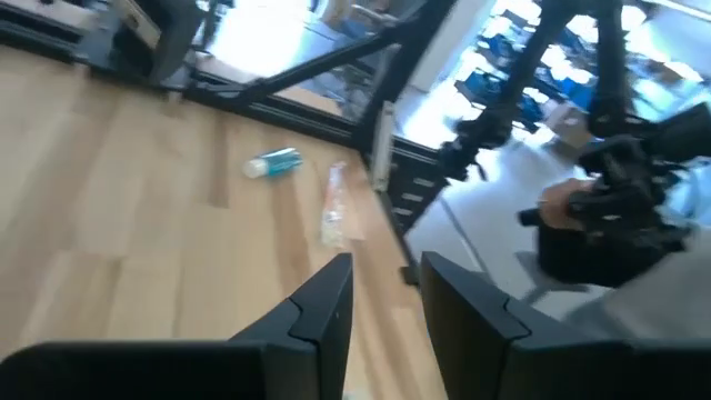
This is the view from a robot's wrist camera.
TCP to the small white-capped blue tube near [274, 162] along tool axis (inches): 14.5
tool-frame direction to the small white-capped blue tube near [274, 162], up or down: down
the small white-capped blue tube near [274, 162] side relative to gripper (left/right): left
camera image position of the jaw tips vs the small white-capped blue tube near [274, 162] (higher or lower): lower
